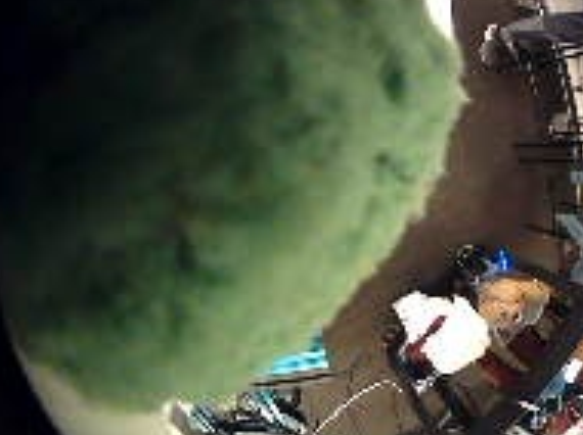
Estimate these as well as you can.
Need depth of the spot at pixel <566, 130> from the camera. (Unit: centimeters)
=> about 79.0 cm
Tell me how far into the scene the spot at pixel <507, 87> sits, measured from the camera. (Unit: centimeters)
=> about 82.5 cm
So how far away from us is the spot at pixel <529, 185> in this picture? (Unit: centimeters)
=> about 93.9 cm
What is the depth value of the spot at pixel <523, 1>? (Unit: centimeters)
=> about 59.0 cm
